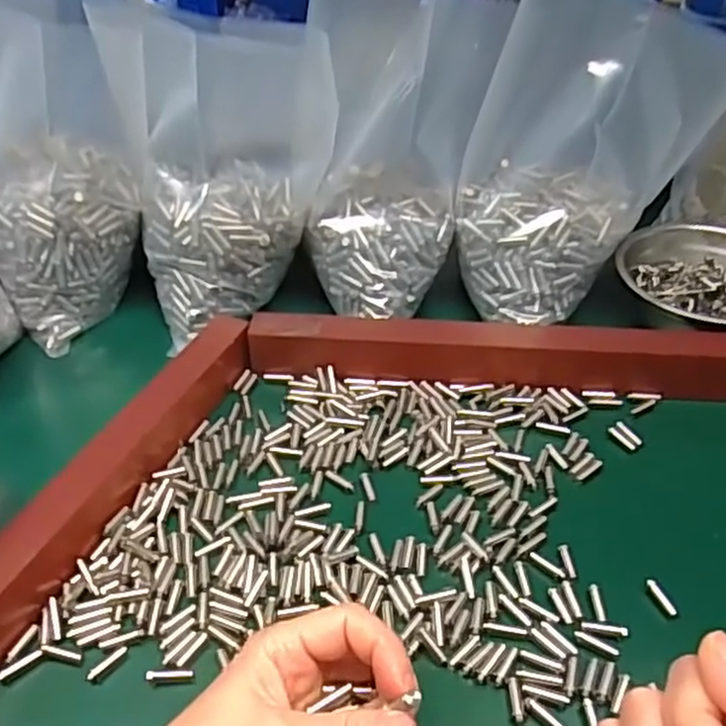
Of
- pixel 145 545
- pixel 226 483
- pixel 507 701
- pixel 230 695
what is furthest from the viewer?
pixel 226 483

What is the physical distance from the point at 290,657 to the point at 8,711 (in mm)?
157

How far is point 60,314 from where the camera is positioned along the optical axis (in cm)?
52.8

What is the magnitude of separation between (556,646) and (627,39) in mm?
356

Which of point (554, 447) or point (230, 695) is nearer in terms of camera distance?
point (230, 695)

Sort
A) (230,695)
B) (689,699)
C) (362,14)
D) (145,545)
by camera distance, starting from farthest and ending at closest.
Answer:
(362,14) > (145,545) > (230,695) > (689,699)

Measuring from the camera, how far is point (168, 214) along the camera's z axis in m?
0.509

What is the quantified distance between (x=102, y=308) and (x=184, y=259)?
0.090 metres

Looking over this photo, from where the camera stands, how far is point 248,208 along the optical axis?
51.6 cm

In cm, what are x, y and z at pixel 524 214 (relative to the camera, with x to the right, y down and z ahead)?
(11.0, -10.1, 50.6)

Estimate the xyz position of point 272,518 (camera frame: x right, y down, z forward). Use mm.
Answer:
(-51, 88, 398)

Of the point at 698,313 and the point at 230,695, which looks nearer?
the point at 230,695

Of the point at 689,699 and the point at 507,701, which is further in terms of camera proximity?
the point at 507,701

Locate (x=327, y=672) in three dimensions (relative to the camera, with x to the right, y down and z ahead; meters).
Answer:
(-0.014, 0.121, 0.274)

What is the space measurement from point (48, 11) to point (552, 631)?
1.706 ft

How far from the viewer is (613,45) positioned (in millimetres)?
460

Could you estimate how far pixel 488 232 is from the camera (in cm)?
51.0

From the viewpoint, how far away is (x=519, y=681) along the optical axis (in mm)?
324

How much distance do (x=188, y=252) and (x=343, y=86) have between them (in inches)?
6.07

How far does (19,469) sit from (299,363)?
0.729 feet

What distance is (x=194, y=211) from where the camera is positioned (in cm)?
50.0

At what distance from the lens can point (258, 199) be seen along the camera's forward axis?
1.723 ft

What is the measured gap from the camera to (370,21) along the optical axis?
0.477 m
